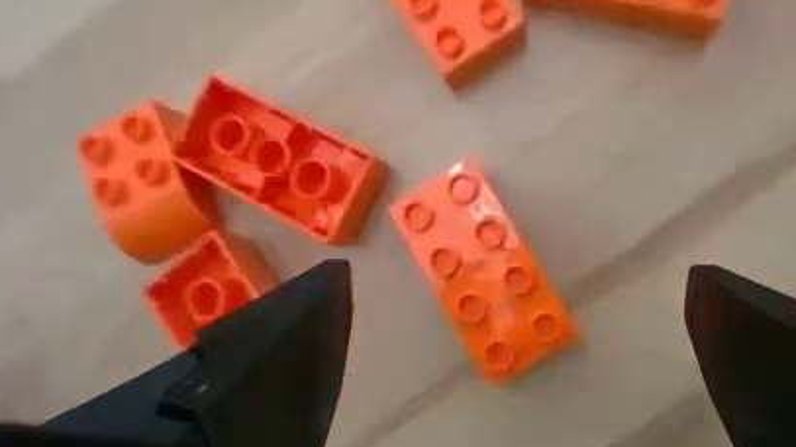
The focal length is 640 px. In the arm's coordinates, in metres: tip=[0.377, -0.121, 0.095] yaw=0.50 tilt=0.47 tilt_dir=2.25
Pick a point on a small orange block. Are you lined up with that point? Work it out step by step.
Small orange block: pixel (512, 318)
Going straight down, the gripper lands at: (518, 279)
Error right in the picture ≈ -0.002 m
Error up in the picture ≈ -0.012 m
Picture right, in the arm's axes = (cos(yaw), sin(yaw)) = (cos(0.50), sin(0.50)) = (0.878, 0.479)
Picture up, in the arm's axes = (-sin(yaw), cos(yaw)) = (-0.479, 0.878)
Move = error right × picture right + error up × picture up = -0.002 × (0.878, 0.479) + (-0.012) × (-0.479, 0.878) = (0.004, -0.011) m
Target = tip + move = (0.377, -0.121) + (0.004, -0.011) = (0.381, -0.132) m
Distance to move = √(0.004² + (-0.011)²) = 0.012 m
Lined up (within 0.02 m)? 0.012 < 0.02, so yes
